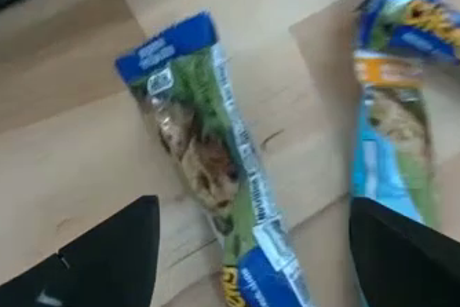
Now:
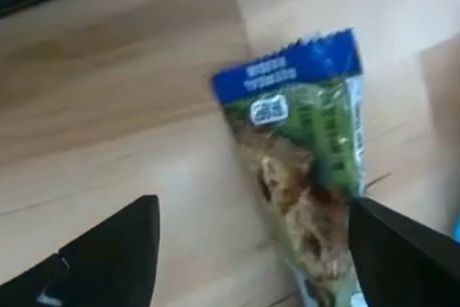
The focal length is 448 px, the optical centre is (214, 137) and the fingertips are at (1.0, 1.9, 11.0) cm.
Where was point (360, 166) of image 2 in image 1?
[231, 113]
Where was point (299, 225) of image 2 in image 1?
[192, 167]
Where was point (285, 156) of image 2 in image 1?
[176, 114]
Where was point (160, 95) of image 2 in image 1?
[79, 81]
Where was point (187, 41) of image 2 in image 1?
[95, 38]
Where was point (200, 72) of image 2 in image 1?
[107, 59]
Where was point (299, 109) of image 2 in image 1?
[180, 76]
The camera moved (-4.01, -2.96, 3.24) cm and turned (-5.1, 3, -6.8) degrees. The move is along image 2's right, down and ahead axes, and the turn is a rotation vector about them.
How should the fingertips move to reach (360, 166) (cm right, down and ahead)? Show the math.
Match in image 1: (231, 113)
Lens distortion: small
Corrected for the turn = (231, 113) rotated by (5.1, -3, 6.8) degrees = (213, 74)
Parallax in x = 213 - 360 = -147 px
Pixels from centre = 213 - 214 = -1 px
Depth = (focal length * move right - pixels from centre * move ahead) / parallax = (448 * (-4.01) - (-1) * 3.24) / (-147) = (-1796.48 - (-3.24)) / (-147) = -1793.24 / (-147) = 12.2 cm
Right of the camera = (x - centre x) * depth / focal length = (360 - 214) * 12.2 / 448 = 4.0 cm
Down from the camera = (y - centre y) * depth / focal length = (166 - 137) * 12.2 / 448 = 0.8 cm
From the fingertips = (right, down, depth) - fingertips = (4.0, 0.8, 12.2) - (1.0, 1.9, 11.0) = (3.0, -1.1, 1.2) cm
Between the fingers? no
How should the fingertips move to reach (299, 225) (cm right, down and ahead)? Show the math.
Match in image 1: (192, 167)
Lens distortion: small
Corrected for the turn = (192, 167) rotated by (5.1, -3, 6.8) degrees = (167, 123)
Parallax in x = 167 - 299 = -132 px
Pixels from centre = 167 - 214 = -47 px
Depth = (focal length * move right - pixels from centre * move ahead) / parallax = (448 * (-4.01) - (-47) * 3.24) / (-132) = (-1796.48 - (-152.28)) / (-132) = -1644.2 / (-132) = 12.5 cm
Right of the camera = (x - centre x) * depth / focal length = (299 - 214) * 12.5 / 448 = 2.4 cm
Down from the camera = (y - centre y) * depth / focal length = (225 - 137) * 12.5 / 448 = 2.5 cm
From the fingertips = (right, down, depth) - fingertips = (2.4, 2.5, 12.5) - (1.0, 1.9, 11.0) = (1.4, 0.6, 1.5) cm
Between the fingers? maybe
